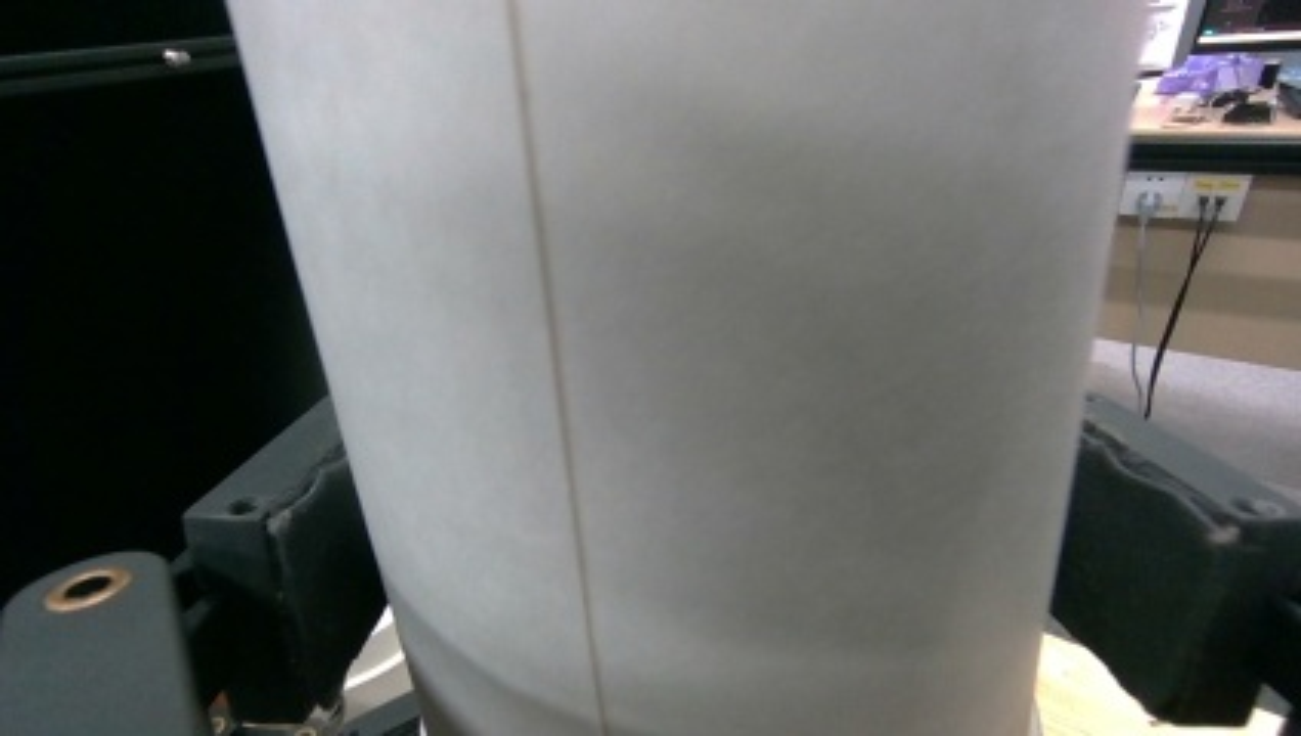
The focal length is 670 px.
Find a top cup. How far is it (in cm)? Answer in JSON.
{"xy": [691, 354], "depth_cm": 4.6}
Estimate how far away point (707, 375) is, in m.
0.046
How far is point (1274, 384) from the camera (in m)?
1.728
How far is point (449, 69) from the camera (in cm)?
4.1
